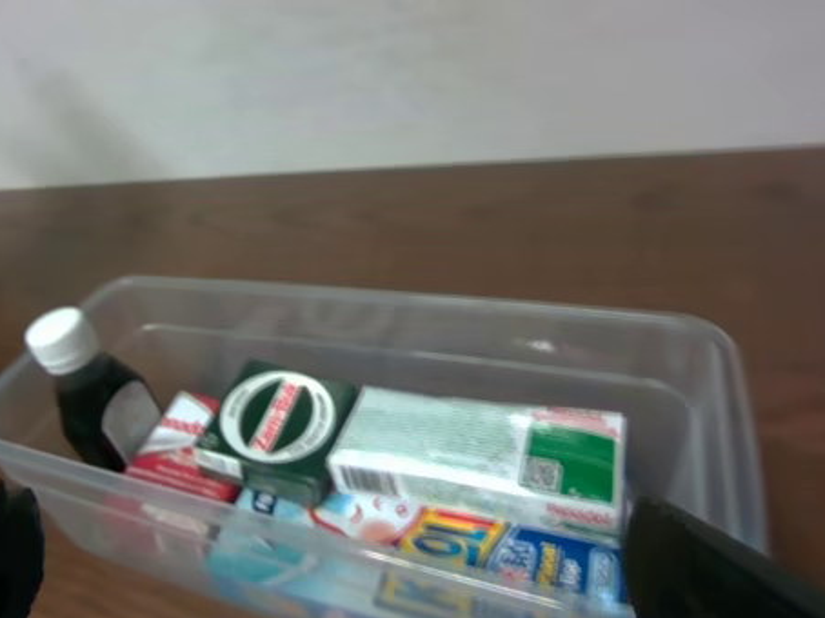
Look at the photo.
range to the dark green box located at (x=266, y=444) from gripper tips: 18.8 centimetres
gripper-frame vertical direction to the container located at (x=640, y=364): down
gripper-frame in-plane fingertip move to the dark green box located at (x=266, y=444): 3.2 centimetres to the left and 9.6 centimetres down
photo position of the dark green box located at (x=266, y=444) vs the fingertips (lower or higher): higher
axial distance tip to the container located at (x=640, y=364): 14.9 centimetres
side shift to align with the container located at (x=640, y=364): 13.0 centimetres to the right
